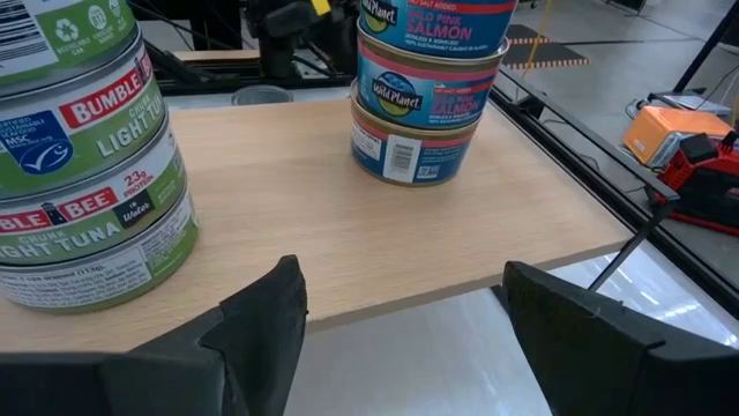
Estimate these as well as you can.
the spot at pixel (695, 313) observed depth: 0.37 m
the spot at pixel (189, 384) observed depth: 0.05 m
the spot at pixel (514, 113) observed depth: 0.63 m
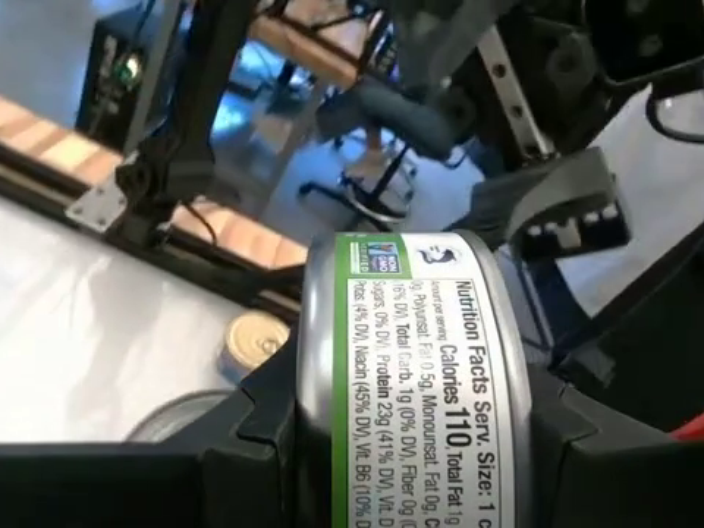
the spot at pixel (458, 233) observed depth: 0.10 m
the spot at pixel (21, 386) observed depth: 0.42 m
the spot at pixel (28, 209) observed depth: 0.57 m
